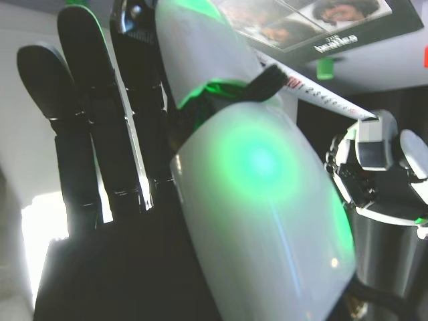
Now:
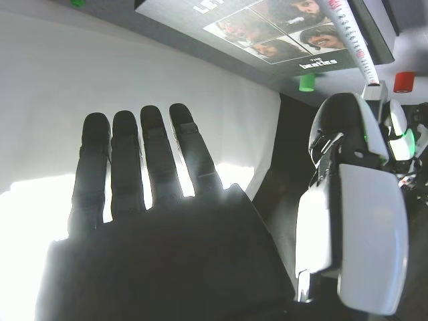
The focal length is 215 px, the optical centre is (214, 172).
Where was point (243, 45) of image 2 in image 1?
[250, 31]
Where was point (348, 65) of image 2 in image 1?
[368, 40]
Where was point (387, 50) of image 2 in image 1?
[415, 16]
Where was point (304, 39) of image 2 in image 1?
[317, 14]
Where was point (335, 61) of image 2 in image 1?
[354, 37]
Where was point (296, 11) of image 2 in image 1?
out of view
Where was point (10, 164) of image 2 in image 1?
[29, 178]
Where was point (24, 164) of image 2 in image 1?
[42, 177]
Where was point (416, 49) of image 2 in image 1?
out of view
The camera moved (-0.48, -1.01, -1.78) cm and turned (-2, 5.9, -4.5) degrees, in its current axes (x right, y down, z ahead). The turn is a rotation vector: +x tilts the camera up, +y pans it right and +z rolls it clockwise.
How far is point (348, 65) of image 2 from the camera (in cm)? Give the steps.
In image 1: (368, 40)
Lens distortion: too large to triangulate
Depth ≈ 25.1 cm
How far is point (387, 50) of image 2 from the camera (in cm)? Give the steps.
In image 1: (415, 16)
Lens distortion: too large to triangulate
Depth ≈ 20.3 cm
